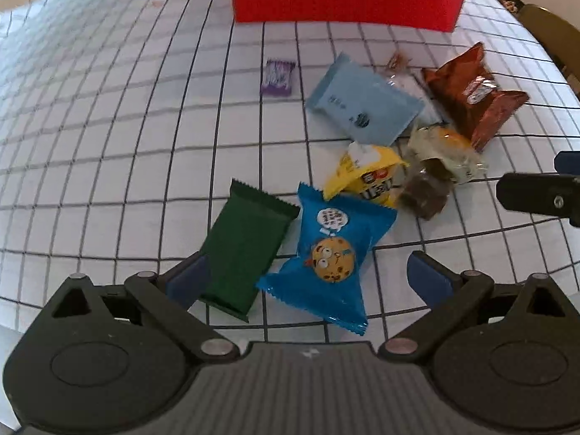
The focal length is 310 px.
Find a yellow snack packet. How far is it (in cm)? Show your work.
Pixel: (365, 171)
Endpoints: (361, 196), (369, 145)
Apparent size = √((369 - 361)² + (196 - 145)²) = 52 px
Physical size ≈ 3.5 cm
Depth = focal length · physical size / apparent size = 310 · 3.5 / 52 = 20.9 cm
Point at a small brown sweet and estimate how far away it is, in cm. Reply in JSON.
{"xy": [467, 90], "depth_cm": 23.8}
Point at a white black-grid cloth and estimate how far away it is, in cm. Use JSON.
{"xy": [123, 111], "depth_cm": 26.9}
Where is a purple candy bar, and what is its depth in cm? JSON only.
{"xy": [276, 82], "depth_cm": 27.5}
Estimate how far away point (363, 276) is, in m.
0.200
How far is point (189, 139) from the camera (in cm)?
25.2
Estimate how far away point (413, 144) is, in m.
0.228
